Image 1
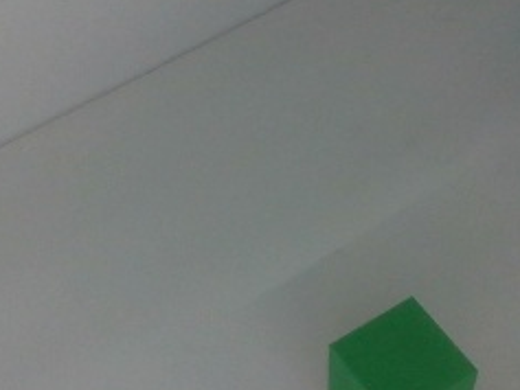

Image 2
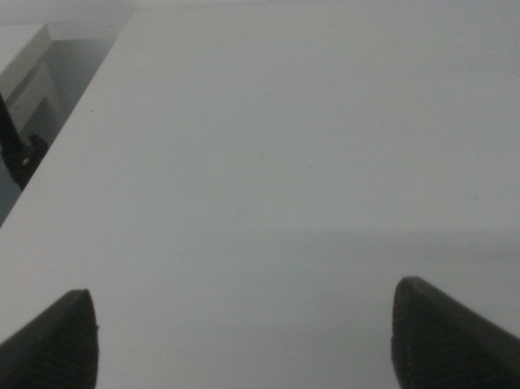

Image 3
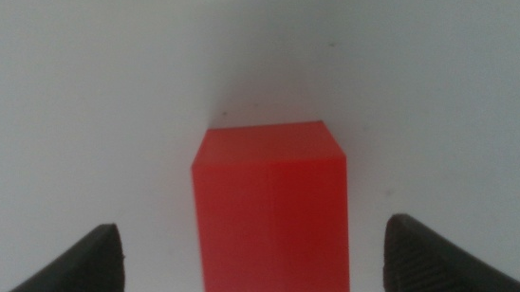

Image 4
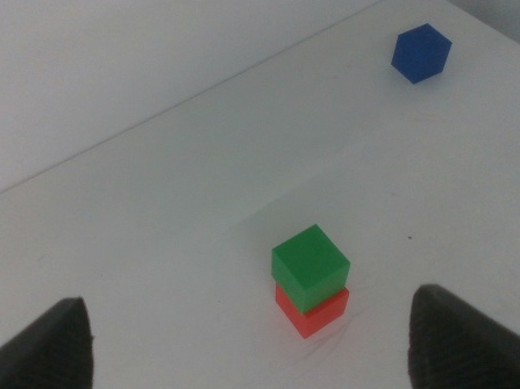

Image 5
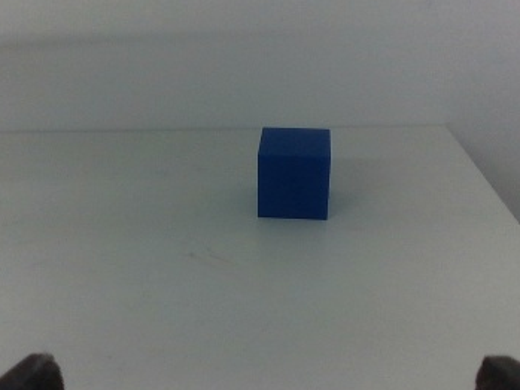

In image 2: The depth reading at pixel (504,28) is 19.6in.
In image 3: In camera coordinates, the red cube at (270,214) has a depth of 5.5in.
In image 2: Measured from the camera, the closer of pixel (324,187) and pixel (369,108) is pixel (324,187).
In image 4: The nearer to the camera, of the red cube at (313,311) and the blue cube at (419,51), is the red cube.
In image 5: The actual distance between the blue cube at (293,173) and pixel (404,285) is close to 4.3in.
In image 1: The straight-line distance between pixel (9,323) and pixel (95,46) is 7.8in.
